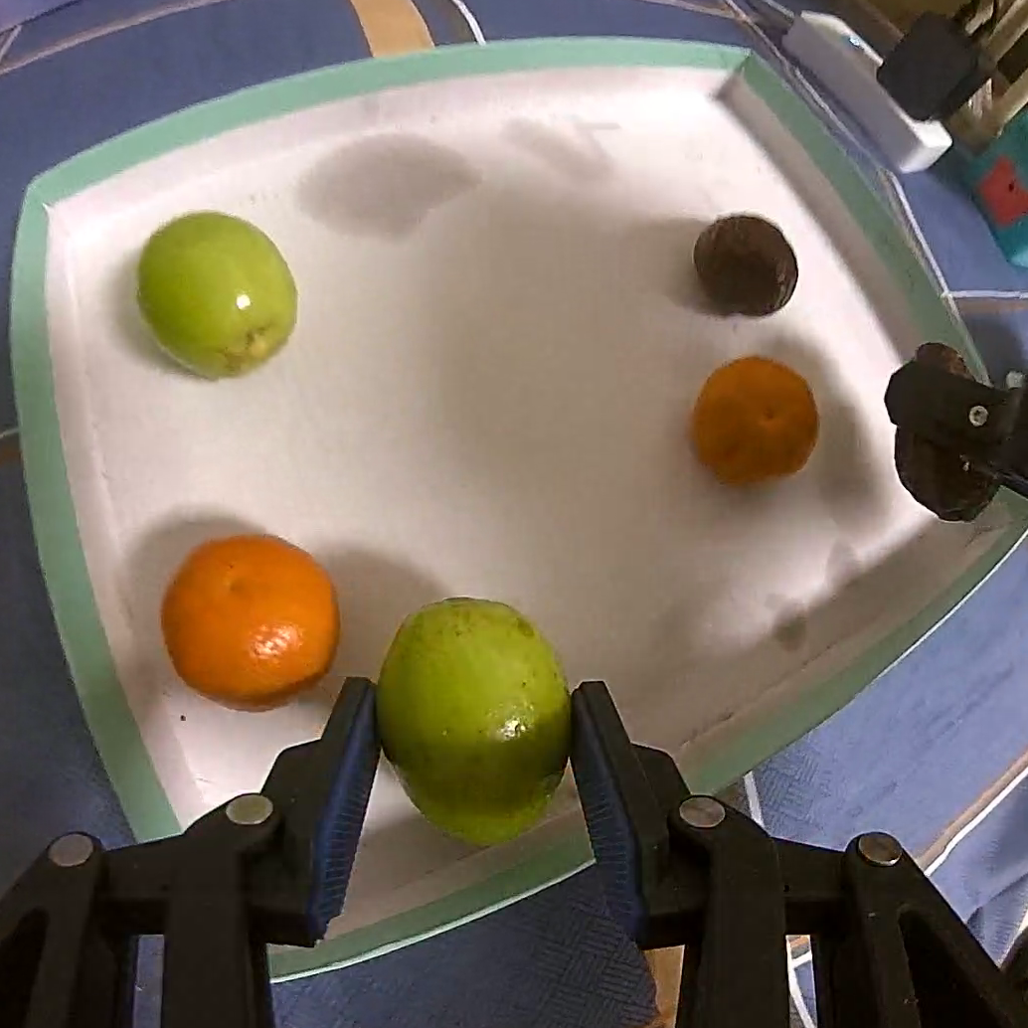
### Set the gripper width for the green fruit seen at 470,706: how wide is it?
0.035 metres

### between the orange seen at 250,616 and the dark fruit seen at 747,266 which is further from camera
the dark fruit

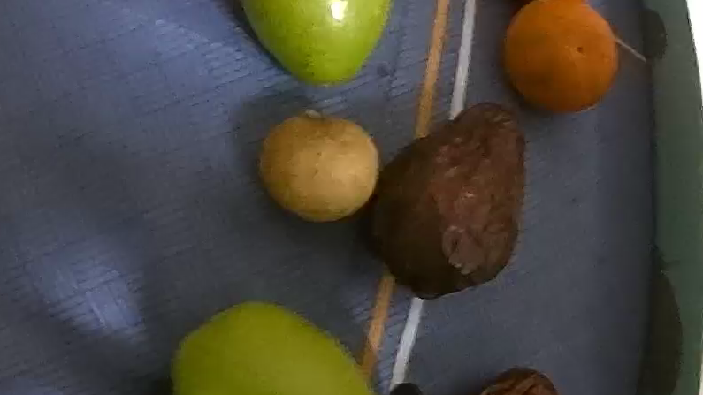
### Set the gripper width for the small brownish fruit seen at 316,161: how wide is it?
0.025 metres

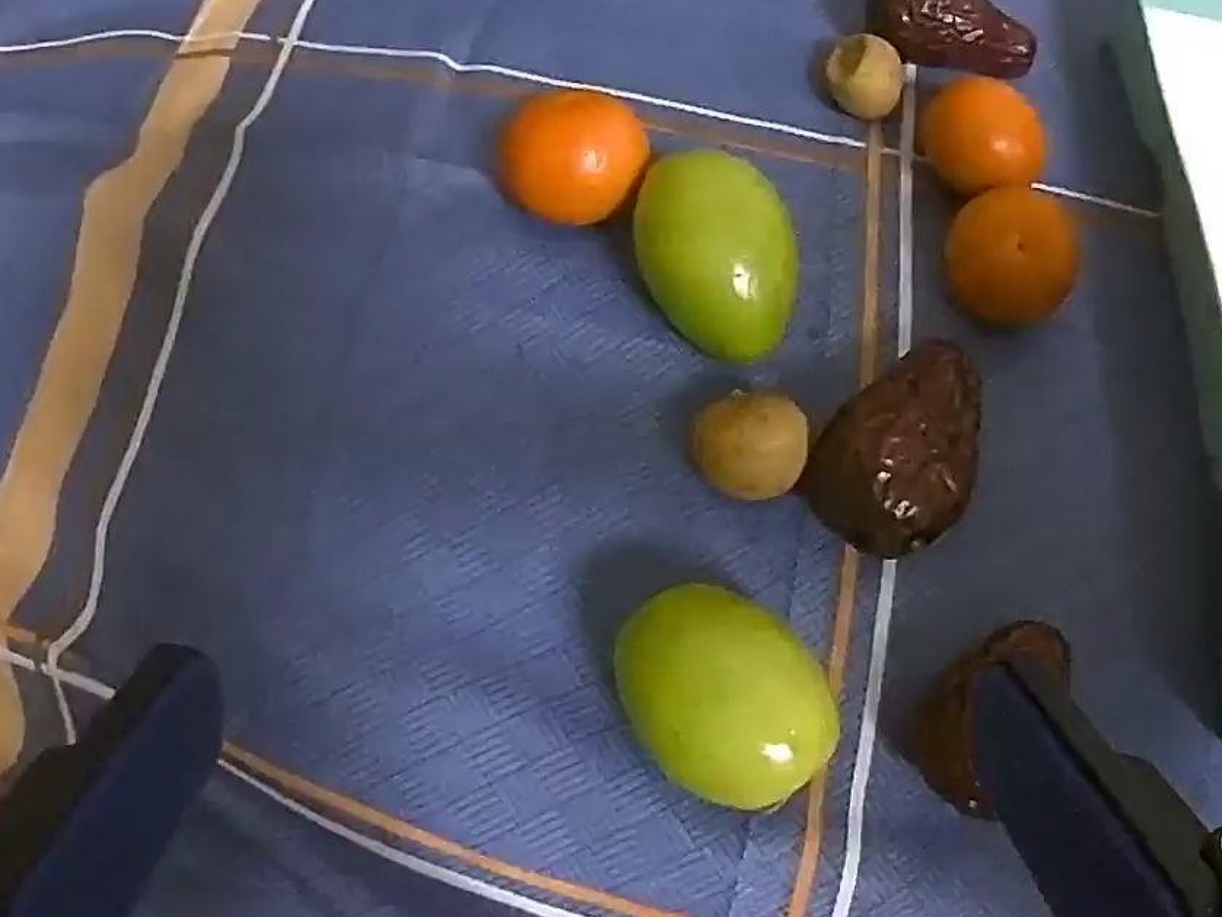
### Set the gripper width for the green mango seen at 713,222: how wide is it?
0.037 metres

